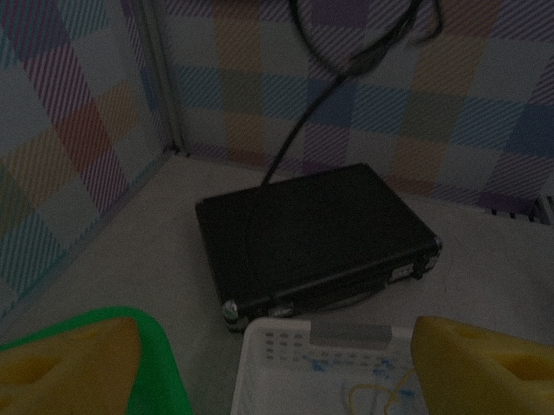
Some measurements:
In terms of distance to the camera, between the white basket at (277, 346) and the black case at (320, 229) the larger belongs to the black case.
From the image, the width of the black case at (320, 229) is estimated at 29.2 centimetres.
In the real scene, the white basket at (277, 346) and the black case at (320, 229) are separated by 16.8 centimetres, point to point.
